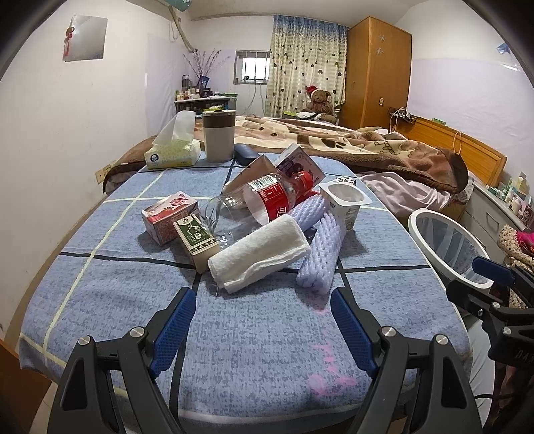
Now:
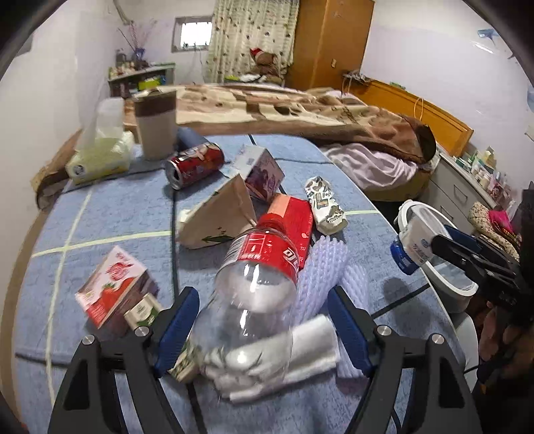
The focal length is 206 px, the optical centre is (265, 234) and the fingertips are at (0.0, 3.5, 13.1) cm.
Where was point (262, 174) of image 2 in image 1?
[295, 166]
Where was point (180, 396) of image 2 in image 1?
[187, 280]
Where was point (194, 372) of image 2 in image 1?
[209, 253]
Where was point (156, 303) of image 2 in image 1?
[196, 218]
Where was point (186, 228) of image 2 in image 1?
[228, 189]
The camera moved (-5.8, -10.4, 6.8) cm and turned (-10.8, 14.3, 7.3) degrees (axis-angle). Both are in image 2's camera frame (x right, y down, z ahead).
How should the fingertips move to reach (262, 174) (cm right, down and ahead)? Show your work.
Match in image 1: (295, 166)
Lens distortion: small
Corrected for the turn = (295, 166) rotated by (10.8, -14.3, -7.3) degrees = (231, 119)
Shift in y = 119 - 174 = -55 px
Pixels from centre = 119 - 234 = -115 px
Depth = (focal length * move down - pixels from centre * move ahead) / shift = (206 * (-10.4) - (-115) * 6.8) / (-55) = (-2142.4 - (-782)) / (-55) = -1360.4 / (-55) = 24.7 cm
Right of the camera: about -0.3 cm
Down from the camera: about -7.4 cm
From the fingertips = (right, down, depth) - fingertips = (-0.3, -7.4, 24.7) - (0.0, 3.5, 13.1) = (-0.3, -10.9, 11.6) cm
If I closed now, would that point be between the fingertips? no
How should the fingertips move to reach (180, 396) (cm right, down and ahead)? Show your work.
Match in image 1: (187, 280)
Lens distortion: too large to triangulate
Depth by eye: about 11.7 cm
Right of the camera: about -6.9 cm
Down from the camera: about 13.1 cm
From the fingertips = (right, down, depth) - fingertips = (-6.9, 13.1, 11.7) - (0.0, 3.5, 13.1) = (-6.9, 9.6, -1.4) cm
If I closed now, would that point be between the fingertips? no
